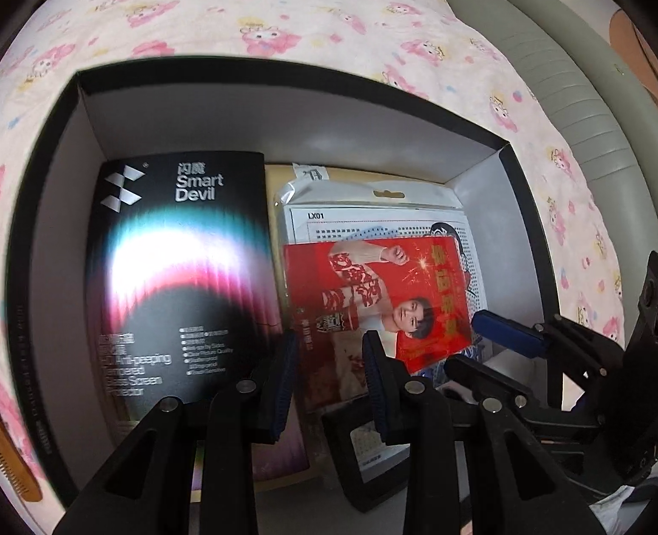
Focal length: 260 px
Q1. Of the two, the dotted bag @ <372, 214> and the black carton @ <177, 265>, which one is farther back?
A1. dotted bag

Q2. what is distance of the spot at <117, 338> to the camera
I need it in centimeters. Just the number.
A2. 9.2

Q3. Distance between the black carton @ <177, 265> and the dotted bag @ <372, 214> please
I need it in centimeters. Just the number.
A3. 12.3

Q4. What depth would a depth sensor at the camera report for the spot at <509, 206>, in centimeters? Just the number.
A4. 18.4

Q5. Please report the distance between the lens and the spot at <453, 273>. I need it in centimeters. Just the number.
A5. 19.1

Q6. how far apart the spot at <117, 338> and the spot at <453, 273>
I need it in centimeters. Just the number.
A6. 22.5

